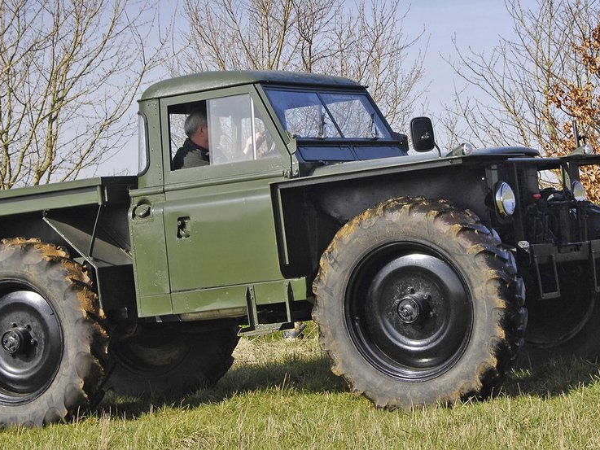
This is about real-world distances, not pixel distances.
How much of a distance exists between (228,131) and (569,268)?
264cm

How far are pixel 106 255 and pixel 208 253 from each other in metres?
0.94

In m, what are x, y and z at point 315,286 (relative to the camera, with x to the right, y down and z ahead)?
(0.10, 0.40, 6.96)

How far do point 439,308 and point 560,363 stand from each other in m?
1.54

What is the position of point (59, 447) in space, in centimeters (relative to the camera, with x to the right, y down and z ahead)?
(-145, 134, 639)

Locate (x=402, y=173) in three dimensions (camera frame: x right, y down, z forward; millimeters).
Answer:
(665, -333, 6947)

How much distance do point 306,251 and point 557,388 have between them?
1892 mm

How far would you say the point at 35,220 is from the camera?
27.6 feet

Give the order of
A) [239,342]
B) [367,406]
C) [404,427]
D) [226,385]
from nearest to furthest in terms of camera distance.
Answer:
[404,427] < [367,406] < [226,385] < [239,342]

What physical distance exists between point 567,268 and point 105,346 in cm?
337

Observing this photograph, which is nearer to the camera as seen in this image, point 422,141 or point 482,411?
point 482,411

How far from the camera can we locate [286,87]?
778cm

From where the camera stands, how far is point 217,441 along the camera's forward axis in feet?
20.2

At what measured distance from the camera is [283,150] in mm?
7254

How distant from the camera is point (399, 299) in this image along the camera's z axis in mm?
6821

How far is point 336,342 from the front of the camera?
686cm

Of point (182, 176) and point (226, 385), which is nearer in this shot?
point (182, 176)

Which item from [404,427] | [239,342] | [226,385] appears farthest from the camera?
[239,342]

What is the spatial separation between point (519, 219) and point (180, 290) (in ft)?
7.86

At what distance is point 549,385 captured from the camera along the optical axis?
7085 millimetres

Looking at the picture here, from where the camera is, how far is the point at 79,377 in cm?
752

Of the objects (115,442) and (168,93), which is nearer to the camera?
(115,442)

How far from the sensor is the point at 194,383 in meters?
8.84
